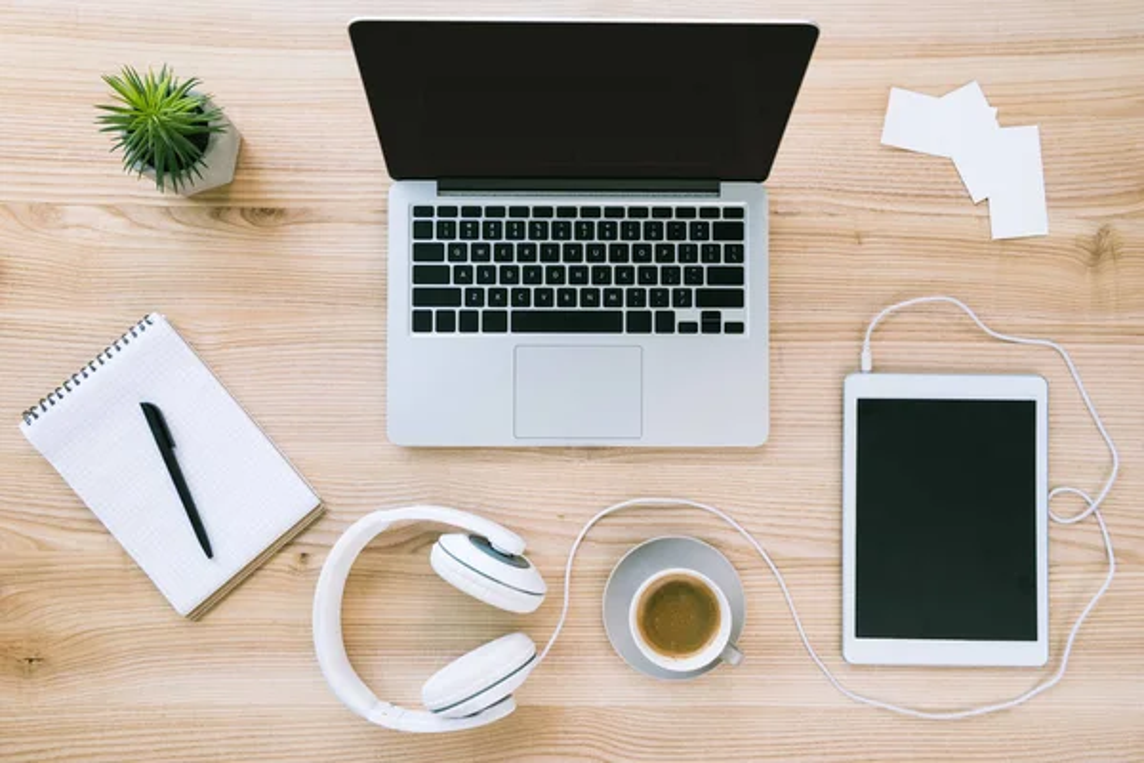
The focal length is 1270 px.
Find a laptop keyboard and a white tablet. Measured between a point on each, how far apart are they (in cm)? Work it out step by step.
Laptop keyboard: pixel (580, 269), depth: about 104.2 cm
White tablet: pixel (946, 519), depth: about 104.7 cm
Difference in the image plane: about 36.4 cm
Depth difference = 104.7 - 104.2 = 0.5 cm
Straight-line distance = sqrt(difference in the image plane^2 + depth difference^2) = sqrt(36.4^2 + 0.5^2) = 36.4 cm
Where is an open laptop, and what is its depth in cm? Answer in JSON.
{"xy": [578, 226], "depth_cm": 104.3}
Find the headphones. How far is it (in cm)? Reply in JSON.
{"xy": [468, 573], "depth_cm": 96.9}
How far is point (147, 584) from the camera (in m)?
1.057
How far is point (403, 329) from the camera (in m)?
1.039
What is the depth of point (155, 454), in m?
1.051
